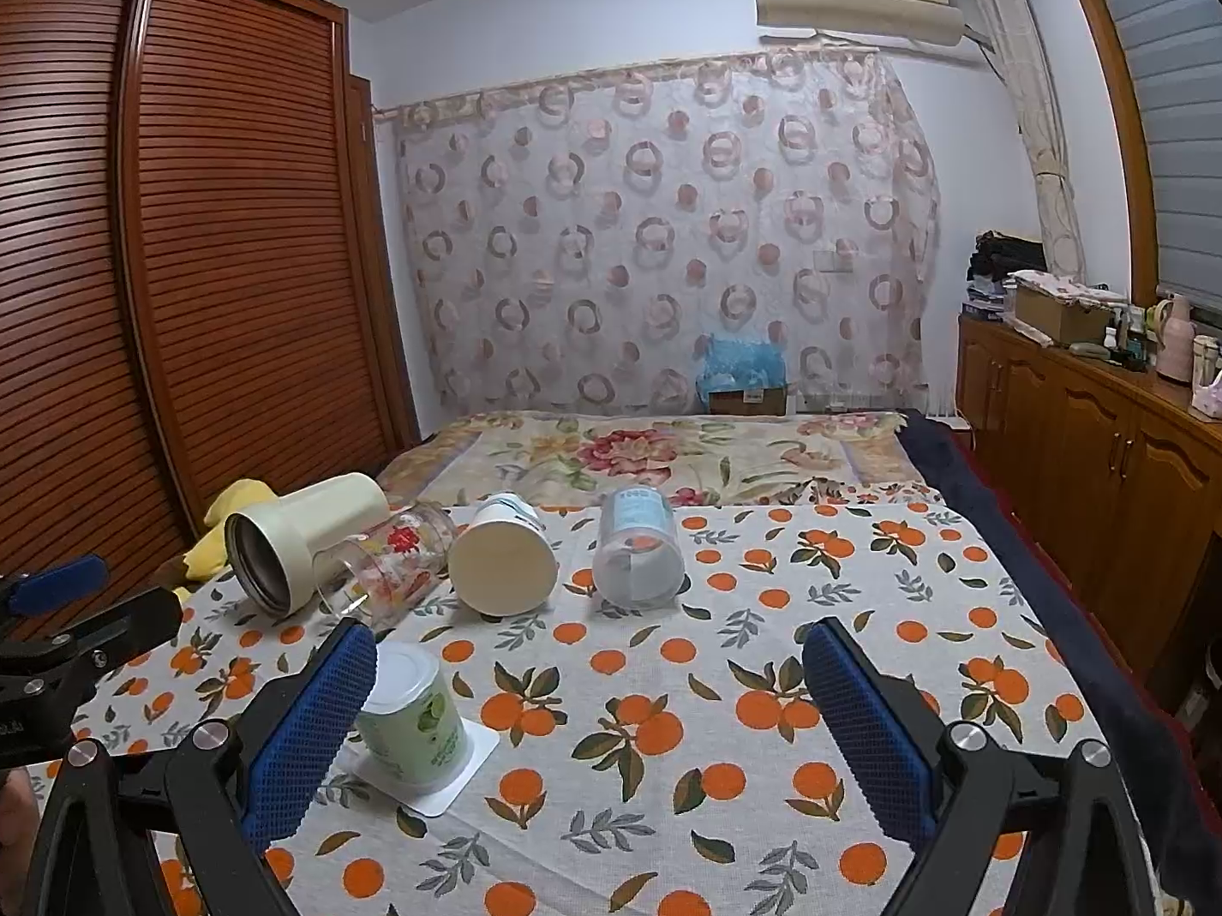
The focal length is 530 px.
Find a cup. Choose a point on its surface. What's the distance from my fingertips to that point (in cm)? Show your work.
Where the fingertips would meet: at (594, 623), depth ≈ 12.9 cm
Cup: at (504, 566), depth ≈ 33.7 cm
Ahead = object depth − fingertip depth = 33.7 − 12.9 = 20.8 cm
Right of the fingertips ≈ -5.6 cm
Down from the fingertips ≈ 2.1 cm
Total distance = √(ahead² + right² + down²) = √(20.8² + (-5.6)² + 2.1²) = 21.6 cm
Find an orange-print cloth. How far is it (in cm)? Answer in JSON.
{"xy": [666, 837], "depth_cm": 18.5}
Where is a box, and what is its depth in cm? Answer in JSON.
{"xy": [761, 400], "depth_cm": 192.7}
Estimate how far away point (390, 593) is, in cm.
33.4
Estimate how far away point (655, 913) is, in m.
0.151
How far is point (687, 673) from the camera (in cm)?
27.9
